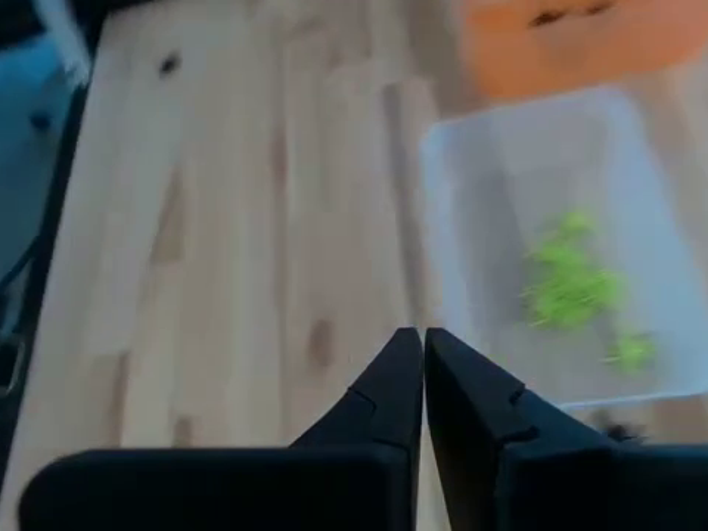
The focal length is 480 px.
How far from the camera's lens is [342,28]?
466 mm

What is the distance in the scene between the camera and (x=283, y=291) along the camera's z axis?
36.6 centimetres

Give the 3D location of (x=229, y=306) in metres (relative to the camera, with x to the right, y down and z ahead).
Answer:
(-0.095, 0.031, 0.375)

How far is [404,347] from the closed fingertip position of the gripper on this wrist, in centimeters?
1.8

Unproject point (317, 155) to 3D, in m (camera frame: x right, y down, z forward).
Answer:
(-0.030, -0.094, 0.411)

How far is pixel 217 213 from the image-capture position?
1.361 feet

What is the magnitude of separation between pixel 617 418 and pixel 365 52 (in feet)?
1.201

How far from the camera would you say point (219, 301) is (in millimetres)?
378

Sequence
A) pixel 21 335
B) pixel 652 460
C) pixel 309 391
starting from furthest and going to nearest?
pixel 21 335
pixel 309 391
pixel 652 460

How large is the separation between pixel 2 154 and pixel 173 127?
1.949 meters

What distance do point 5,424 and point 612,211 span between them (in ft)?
1.580

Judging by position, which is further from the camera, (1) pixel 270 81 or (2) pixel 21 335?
(1) pixel 270 81

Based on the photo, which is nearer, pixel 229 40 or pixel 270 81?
pixel 270 81

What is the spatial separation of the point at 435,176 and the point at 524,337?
13.8 cm

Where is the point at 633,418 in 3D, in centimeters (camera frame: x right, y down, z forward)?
(16.2, 8.9, 26.8)

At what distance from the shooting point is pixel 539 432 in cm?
6.0

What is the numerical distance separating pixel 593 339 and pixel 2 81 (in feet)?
8.829

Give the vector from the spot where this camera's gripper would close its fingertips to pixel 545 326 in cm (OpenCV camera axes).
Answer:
(10.6, 2.1, 19.3)

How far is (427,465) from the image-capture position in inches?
11.41

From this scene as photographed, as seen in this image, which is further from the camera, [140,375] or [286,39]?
[286,39]

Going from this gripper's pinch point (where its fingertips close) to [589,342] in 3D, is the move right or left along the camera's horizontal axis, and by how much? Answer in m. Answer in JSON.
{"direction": "right", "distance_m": 0.130}

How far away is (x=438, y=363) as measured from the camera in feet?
0.284

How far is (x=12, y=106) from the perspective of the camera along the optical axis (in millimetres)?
2088

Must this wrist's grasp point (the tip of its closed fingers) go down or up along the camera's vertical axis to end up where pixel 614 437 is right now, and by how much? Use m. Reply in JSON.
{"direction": "down", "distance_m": 0.081}

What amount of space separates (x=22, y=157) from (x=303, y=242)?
202.1 centimetres

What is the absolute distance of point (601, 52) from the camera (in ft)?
1.110

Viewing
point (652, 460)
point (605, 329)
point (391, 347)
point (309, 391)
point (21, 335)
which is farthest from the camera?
point (21, 335)
